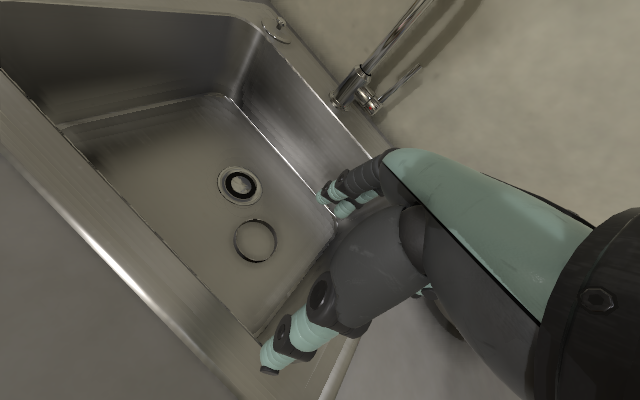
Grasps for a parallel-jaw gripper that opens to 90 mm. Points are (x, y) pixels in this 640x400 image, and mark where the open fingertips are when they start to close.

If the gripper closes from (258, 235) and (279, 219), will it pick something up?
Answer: Yes

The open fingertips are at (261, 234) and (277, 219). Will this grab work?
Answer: Yes

